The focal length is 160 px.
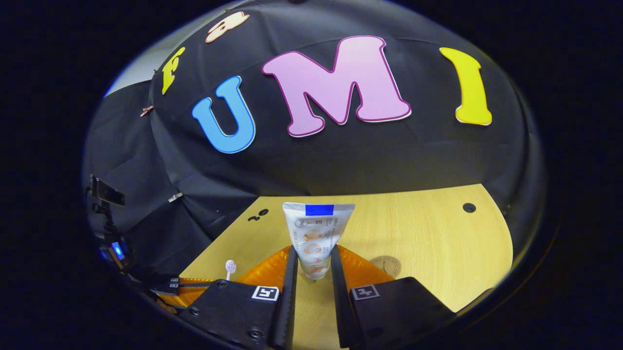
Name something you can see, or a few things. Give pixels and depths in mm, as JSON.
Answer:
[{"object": "white toothpaste tube", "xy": [316, 233], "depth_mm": 118}]

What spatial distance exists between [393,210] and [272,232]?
0.439 m

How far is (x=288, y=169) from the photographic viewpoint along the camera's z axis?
59.1cm

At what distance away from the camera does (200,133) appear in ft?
1.818

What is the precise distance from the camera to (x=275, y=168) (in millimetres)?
601

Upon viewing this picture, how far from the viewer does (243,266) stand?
15.87 inches

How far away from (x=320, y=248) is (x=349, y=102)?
38.7 centimetres

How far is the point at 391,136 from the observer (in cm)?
38.8

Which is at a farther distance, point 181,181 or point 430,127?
point 181,181

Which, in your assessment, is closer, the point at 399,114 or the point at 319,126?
the point at 399,114

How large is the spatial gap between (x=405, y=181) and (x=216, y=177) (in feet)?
2.991

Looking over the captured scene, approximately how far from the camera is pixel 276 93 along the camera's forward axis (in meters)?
0.384

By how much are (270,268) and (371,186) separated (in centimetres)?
51.1

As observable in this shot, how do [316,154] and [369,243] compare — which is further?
[316,154]

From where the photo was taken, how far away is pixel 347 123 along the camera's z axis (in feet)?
1.319

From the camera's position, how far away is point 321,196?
0.666m

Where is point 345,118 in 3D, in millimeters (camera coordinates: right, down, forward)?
(92, -188, 391)

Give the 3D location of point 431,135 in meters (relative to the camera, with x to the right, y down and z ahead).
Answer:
(0.344, -0.141, 0.336)
